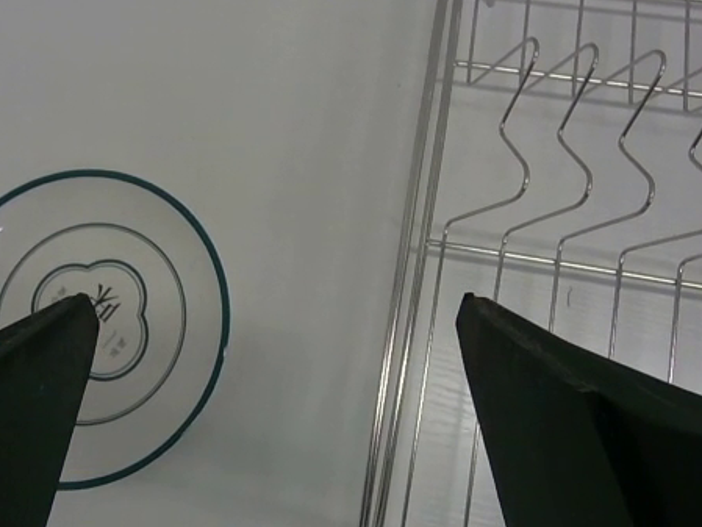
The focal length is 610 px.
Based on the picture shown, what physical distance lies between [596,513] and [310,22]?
14.46 inches

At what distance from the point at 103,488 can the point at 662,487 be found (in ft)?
1.08

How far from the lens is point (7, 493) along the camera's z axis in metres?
0.10

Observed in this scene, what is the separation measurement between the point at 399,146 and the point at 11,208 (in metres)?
0.24

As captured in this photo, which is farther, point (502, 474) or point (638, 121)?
point (638, 121)

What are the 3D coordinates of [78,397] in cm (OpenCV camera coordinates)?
(-6.1, 3.0, 13.4)

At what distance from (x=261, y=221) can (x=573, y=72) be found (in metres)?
0.21

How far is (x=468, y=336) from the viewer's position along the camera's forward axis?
0.472 ft

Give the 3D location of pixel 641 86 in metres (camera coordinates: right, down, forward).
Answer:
(0.175, -0.107, 0.378)

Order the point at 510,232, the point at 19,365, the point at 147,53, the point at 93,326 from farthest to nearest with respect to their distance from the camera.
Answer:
1. the point at 147,53
2. the point at 510,232
3. the point at 93,326
4. the point at 19,365

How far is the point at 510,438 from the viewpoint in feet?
0.38

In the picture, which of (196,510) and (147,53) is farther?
(147,53)

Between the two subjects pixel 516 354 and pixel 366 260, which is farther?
pixel 366 260

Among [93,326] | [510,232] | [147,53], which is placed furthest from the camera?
[147,53]

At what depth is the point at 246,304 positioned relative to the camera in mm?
356

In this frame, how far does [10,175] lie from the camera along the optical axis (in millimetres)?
373

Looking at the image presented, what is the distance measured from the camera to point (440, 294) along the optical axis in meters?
0.35

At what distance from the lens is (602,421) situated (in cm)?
8.3

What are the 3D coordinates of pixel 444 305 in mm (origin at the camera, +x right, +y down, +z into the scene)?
(52, 24, 354)

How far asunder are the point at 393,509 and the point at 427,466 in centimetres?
2.9

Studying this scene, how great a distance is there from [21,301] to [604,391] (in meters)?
0.35

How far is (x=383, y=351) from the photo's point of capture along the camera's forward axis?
0.35 m

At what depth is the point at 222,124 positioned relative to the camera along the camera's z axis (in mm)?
379
